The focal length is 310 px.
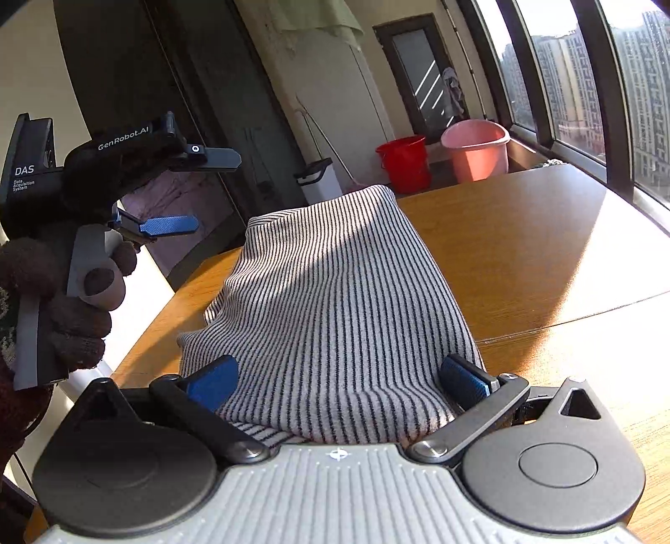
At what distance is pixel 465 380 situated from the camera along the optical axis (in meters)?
0.109

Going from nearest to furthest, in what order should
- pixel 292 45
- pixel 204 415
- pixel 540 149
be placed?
pixel 204 415
pixel 540 149
pixel 292 45

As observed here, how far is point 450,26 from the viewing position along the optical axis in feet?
4.970

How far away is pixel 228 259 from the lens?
0.476 meters

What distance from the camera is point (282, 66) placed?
185.9 centimetres

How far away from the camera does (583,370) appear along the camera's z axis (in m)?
0.126

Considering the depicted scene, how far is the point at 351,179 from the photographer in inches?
85.32

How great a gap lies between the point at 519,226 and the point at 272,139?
2.262m

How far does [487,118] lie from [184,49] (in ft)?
6.590

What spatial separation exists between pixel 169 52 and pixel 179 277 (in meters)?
1.314

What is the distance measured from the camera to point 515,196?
30.6 centimetres

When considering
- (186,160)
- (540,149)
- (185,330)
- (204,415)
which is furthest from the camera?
(540,149)

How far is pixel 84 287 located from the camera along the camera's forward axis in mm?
150

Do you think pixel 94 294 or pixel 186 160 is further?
pixel 186 160

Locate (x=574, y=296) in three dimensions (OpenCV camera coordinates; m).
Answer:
(0.157, 0.008, 0.168)

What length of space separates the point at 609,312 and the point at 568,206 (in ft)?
0.519

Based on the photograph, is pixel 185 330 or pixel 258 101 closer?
pixel 185 330

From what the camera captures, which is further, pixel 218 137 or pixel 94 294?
pixel 218 137

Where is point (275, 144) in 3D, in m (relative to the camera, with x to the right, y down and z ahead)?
(-0.502, -1.064, 2.163)

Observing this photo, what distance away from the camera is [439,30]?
1560 mm

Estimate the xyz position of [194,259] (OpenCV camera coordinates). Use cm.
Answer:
(-96.3, -16.3, 187.7)

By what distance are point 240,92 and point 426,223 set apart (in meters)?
2.245

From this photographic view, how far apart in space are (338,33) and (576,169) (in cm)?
177.4
